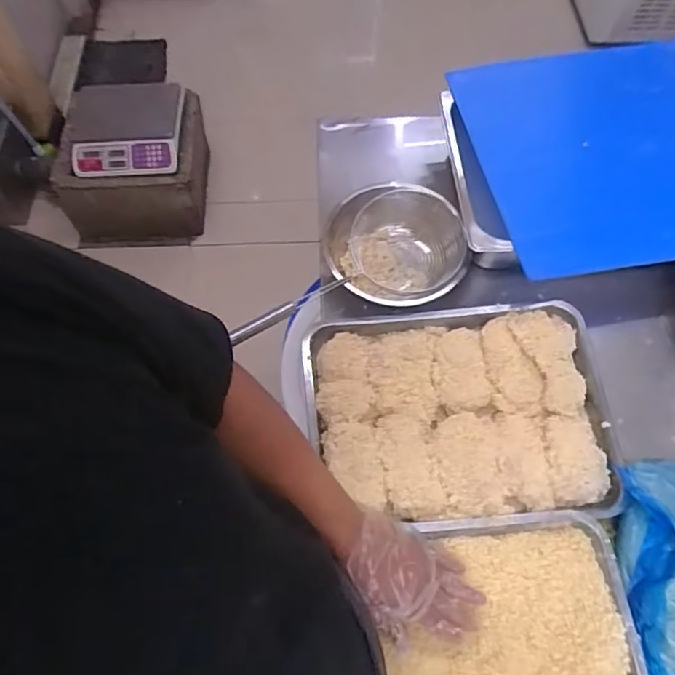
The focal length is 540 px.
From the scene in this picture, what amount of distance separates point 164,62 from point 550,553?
241.0cm

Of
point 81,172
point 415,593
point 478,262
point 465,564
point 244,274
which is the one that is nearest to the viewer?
point 415,593

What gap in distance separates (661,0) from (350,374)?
244.8 centimetres

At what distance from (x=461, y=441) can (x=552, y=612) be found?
0.213 meters

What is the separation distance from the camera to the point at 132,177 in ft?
5.486

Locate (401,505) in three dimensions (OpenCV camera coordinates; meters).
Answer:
(0.075, 0.196, 0.632)

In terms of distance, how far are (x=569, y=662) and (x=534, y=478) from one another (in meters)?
0.194

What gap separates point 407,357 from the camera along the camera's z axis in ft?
2.375

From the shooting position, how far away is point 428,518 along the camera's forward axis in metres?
0.642

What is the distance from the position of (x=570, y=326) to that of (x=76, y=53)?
2.493 meters

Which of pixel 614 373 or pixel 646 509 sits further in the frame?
pixel 614 373

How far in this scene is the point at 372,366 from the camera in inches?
28.16

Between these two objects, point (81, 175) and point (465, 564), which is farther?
point (81, 175)

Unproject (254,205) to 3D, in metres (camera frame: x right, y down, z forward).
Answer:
(-0.295, -0.468, 1.913)

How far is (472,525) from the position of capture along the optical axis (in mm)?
639

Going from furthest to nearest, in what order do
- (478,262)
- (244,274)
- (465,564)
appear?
(244,274) > (478,262) > (465,564)

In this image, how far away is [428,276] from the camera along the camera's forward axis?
2.735ft

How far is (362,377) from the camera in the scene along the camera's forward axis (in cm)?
70.8

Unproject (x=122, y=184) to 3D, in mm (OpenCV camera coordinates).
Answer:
(-668, -476, 1678)

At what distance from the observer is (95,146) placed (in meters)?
1.643

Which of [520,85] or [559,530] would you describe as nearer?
[559,530]

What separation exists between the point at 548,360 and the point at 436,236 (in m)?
0.260

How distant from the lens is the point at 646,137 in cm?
87.4
